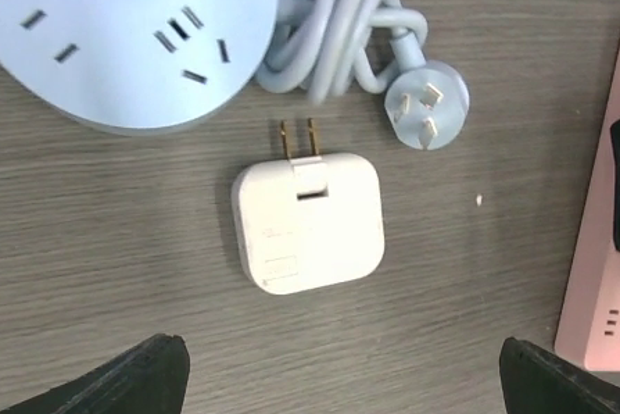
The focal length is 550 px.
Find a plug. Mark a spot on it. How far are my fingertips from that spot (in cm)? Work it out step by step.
Where the fingertips would meet: pixel (342, 351), depth ≈ 14.9 cm
Plug: pixel (429, 100), depth ≈ 23.3 cm
Ahead = object depth - fingertip depth = 23.3 - 14.9 = 8.4 cm
Right of the fingertips ≈ 3.5 cm
Down from the fingertips ≈ -9.7 cm
Distance = √(ahead² + right² + down²) = √(8.4² + 3.5² + (-9.7)²) = 13.3 cm
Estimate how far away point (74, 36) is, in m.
0.17
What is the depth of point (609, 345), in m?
0.32
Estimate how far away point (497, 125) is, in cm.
28.6
